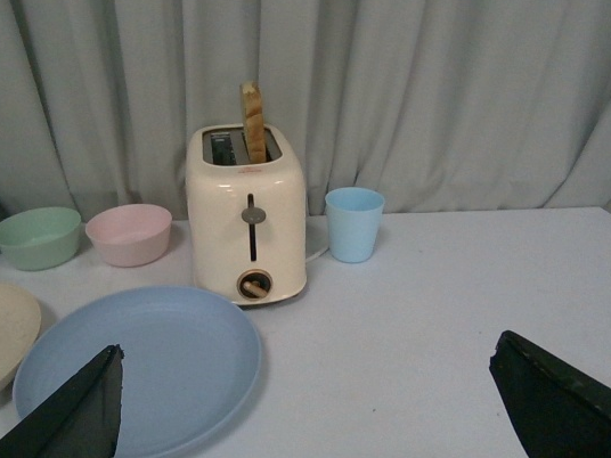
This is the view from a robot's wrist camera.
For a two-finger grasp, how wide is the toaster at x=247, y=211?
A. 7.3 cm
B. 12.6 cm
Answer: B
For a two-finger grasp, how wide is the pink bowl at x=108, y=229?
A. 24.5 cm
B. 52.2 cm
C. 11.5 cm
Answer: C
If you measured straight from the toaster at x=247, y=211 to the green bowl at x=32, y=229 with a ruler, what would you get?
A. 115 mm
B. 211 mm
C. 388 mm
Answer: C
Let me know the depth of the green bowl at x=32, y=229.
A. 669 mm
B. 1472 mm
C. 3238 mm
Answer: A
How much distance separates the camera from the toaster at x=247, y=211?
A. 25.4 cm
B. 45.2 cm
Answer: B
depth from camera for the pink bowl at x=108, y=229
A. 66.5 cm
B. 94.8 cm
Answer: A
